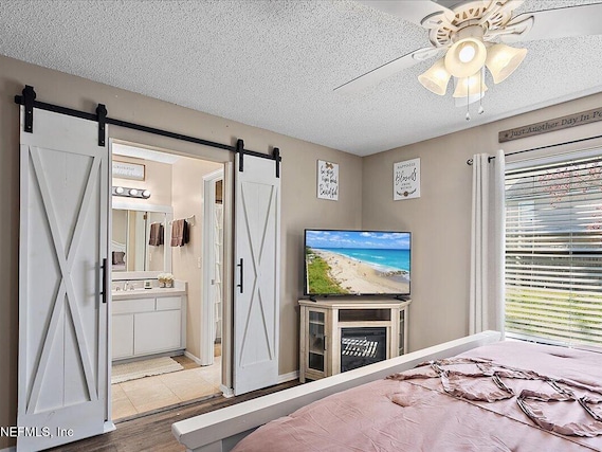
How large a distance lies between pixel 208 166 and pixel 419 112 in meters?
2.34

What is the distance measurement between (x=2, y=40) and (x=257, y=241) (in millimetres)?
2292

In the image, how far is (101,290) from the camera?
2603 millimetres

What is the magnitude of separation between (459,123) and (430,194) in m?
0.75

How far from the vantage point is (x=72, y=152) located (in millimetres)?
2506

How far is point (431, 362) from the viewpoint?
1.97m

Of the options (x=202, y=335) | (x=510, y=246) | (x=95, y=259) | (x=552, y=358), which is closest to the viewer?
(x=552, y=358)

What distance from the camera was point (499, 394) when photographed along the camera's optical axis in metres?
1.51

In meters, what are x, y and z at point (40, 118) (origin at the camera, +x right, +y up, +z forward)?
(-1.69, 0.70, 2.38)

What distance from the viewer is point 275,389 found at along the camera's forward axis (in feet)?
11.7

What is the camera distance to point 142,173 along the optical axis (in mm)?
4792

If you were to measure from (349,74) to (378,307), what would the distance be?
2.17 meters

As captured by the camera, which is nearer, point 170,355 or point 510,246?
point 510,246

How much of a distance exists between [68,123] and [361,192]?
3185 millimetres

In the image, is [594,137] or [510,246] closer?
[594,137]

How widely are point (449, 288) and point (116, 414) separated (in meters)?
3.11

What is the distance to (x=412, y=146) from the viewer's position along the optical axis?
4.06 m

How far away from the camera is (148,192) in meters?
4.82

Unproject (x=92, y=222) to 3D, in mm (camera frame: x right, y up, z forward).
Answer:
(-1468, 22, 2582)

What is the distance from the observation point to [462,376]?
172 centimetres

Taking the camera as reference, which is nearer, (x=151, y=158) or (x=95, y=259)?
(x=95, y=259)

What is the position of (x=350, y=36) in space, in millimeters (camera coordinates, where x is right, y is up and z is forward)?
(274, 1046, 2048)

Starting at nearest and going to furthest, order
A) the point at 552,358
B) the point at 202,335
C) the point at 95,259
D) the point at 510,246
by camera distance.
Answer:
the point at 552,358, the point at 95,259, the point at 510,246, the point at 202,335
